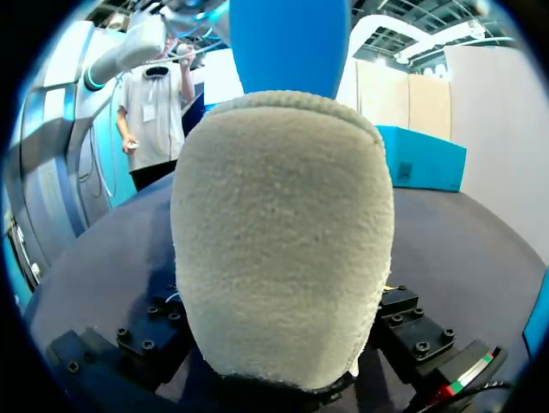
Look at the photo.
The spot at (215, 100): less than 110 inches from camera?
yes
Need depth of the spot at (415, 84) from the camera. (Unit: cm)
143.8 centimeters
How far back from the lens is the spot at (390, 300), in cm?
6.0 centimeters
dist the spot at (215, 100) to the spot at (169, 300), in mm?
1986 millimeters
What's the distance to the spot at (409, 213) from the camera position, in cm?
24.0 centimeters
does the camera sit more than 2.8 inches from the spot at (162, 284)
yes
